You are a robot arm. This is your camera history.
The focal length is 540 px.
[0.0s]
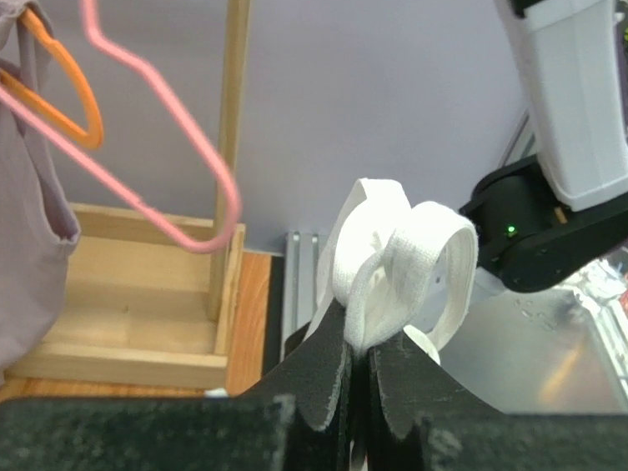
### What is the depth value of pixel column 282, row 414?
Roughly 37 mm

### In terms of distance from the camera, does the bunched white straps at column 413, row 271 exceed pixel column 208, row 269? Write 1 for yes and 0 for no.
0

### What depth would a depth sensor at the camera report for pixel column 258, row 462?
Roughly 32 mm

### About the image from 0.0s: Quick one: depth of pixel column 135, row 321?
Roughly 709 mm

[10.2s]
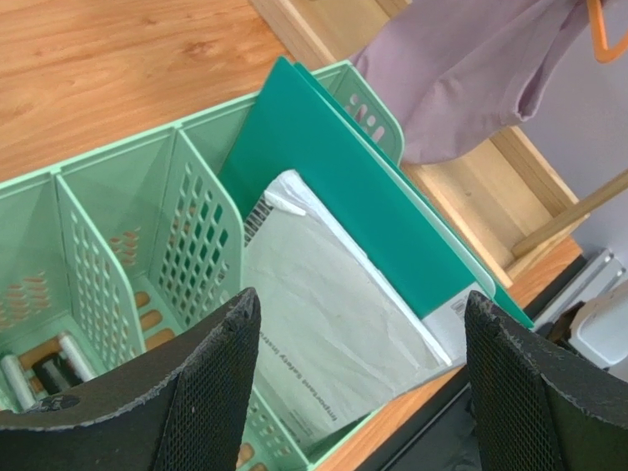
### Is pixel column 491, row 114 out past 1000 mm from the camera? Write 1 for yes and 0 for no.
0

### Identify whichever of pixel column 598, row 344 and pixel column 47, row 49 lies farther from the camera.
Pixel column 47, row 49

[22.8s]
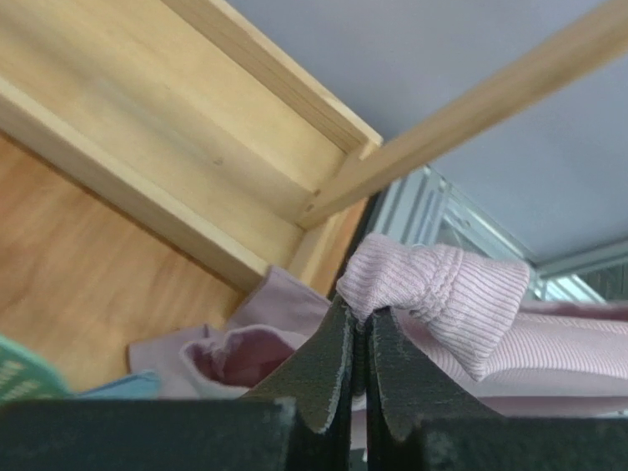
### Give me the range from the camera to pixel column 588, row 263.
Roughly 741 mm

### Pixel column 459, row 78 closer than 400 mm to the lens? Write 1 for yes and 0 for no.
0

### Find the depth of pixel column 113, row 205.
Roughly 511 mm

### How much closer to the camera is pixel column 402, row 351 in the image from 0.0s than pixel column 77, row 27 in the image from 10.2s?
611 mm

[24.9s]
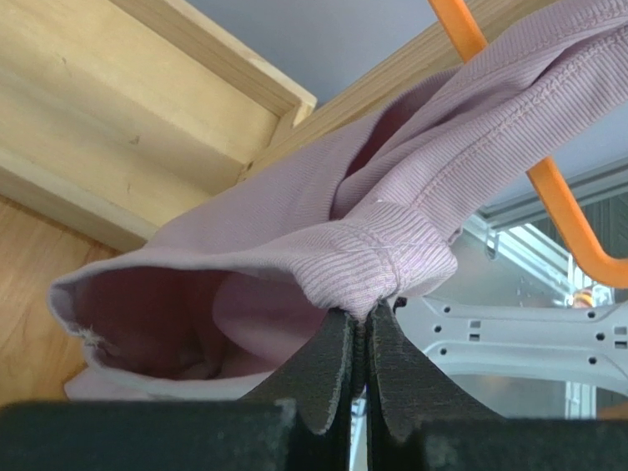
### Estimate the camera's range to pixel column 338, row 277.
Roughly 128 mm

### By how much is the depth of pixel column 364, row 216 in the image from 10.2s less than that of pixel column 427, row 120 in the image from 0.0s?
346 mm

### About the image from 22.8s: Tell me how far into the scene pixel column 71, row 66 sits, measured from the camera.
Roughly 522 mm

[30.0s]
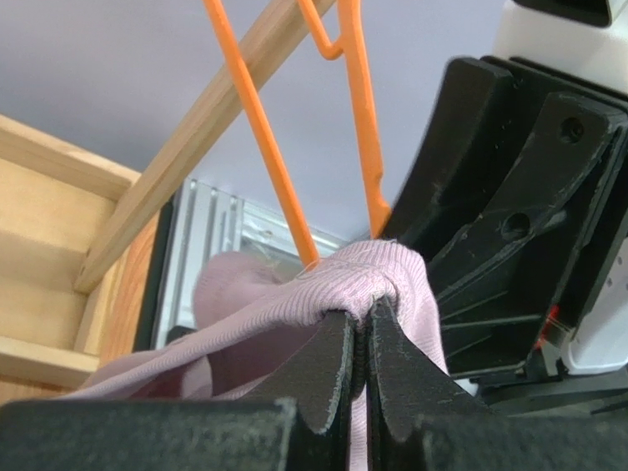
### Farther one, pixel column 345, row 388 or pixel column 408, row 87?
Pixel column 408, row 87

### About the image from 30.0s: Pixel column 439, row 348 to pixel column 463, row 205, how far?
Roughly 54 mm

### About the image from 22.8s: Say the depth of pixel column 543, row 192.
Roughly 700 mm

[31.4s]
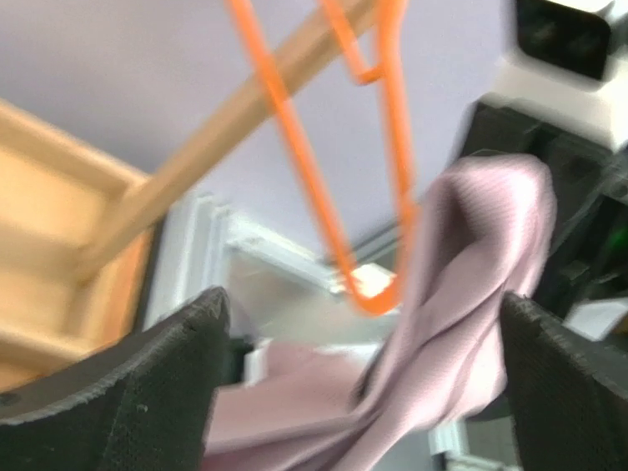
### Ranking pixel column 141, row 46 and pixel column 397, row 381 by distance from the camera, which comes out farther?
Pixel column 141, row 46

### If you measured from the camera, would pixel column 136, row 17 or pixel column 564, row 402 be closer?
Pixel column 564, row 402

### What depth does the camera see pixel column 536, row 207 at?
Roughly 191 mm

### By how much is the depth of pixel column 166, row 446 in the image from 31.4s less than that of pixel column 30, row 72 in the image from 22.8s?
393 mm

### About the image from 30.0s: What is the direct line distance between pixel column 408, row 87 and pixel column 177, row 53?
Roughly 253 mm

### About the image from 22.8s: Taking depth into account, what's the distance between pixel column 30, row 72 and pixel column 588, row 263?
Roughly 711 mm

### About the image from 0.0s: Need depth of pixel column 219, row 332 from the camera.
Roughly 669 mm

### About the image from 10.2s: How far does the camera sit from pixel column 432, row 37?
Roughly 683 mm

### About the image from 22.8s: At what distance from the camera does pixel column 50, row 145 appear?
Roughly 469 mm

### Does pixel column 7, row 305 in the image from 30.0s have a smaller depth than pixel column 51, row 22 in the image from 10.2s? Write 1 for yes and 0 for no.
1

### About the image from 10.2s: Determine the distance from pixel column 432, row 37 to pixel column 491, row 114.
Roughly 160 mm

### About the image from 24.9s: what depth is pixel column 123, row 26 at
Roughly 542 mm

